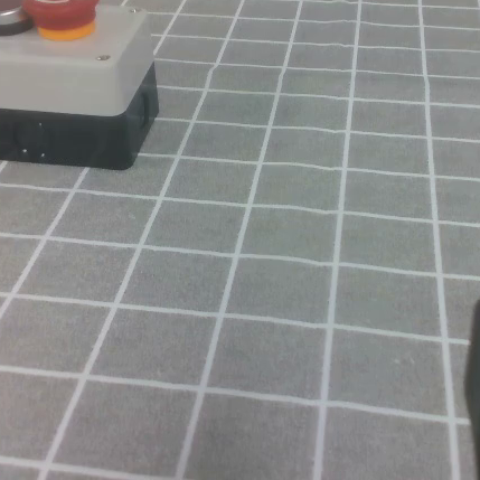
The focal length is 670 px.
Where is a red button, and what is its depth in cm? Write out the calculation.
Location: (57, 5)
Edge pixels: (22, 5), (95, 5)
Size in the image = 95 - 22 = 73 px
Physical size ≈ 3.6 cm
Distance from the camera = focal length × physical size / size in the image = 670 × 3.6 / 73 = 33.0 cm
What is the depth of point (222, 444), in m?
0.25
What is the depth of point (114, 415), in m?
0.26
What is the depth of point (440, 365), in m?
0.27
